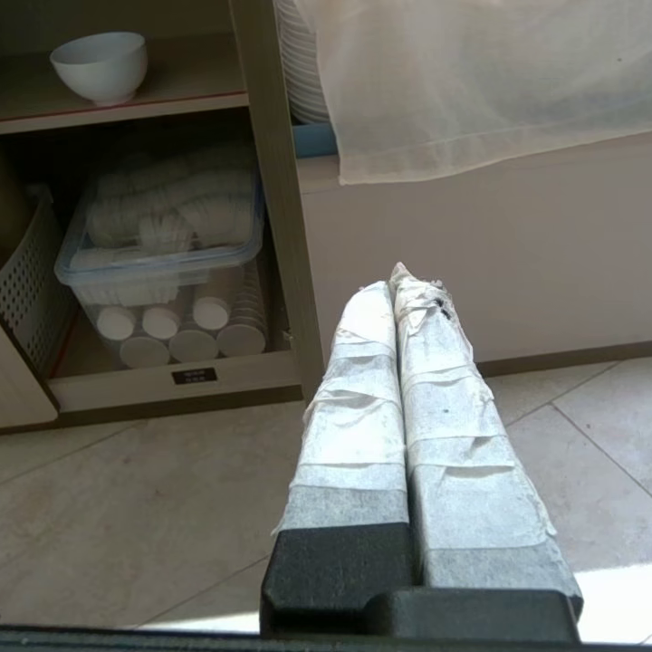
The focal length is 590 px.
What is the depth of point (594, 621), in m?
0.738
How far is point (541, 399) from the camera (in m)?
0.988
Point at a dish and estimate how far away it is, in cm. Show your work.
Location: (100, 66)
Edges: (59, 76), (147, 63)
Size in pixels = sqrt((147 - 59)^2 + (76 - 63)^2) = 89 px
Real size ≈ 10.6 cm
Distance = focal length * real size / size in pixels = 590 * 10.6 / 89 = 70.3 cm
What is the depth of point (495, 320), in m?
0.951
